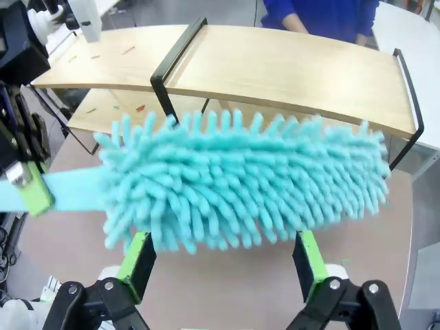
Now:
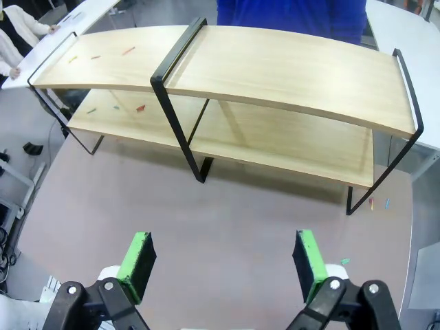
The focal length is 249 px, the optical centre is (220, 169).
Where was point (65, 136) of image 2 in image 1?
[65, 136]
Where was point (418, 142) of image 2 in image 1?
[418, 142]
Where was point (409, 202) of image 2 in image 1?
[409, 202]
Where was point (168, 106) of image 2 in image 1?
[168, 105]
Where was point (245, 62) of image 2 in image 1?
[245, 62]
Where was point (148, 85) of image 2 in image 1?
[148, 85]
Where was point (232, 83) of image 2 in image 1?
[232, 83]
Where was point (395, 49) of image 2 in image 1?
[396, 49]
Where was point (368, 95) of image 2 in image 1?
[369, 95]
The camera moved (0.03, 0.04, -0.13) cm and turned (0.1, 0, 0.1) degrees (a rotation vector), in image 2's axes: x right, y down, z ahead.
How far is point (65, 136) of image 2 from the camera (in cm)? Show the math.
Match in image 1: (65, 136)
Lens distortion: too large to triangulate
Depth ~ 197.9 cm
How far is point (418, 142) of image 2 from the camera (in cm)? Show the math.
Match in image 1: (418, 142)
Lens distortion: too large to triangulate
Depth ~ 64.8 cm
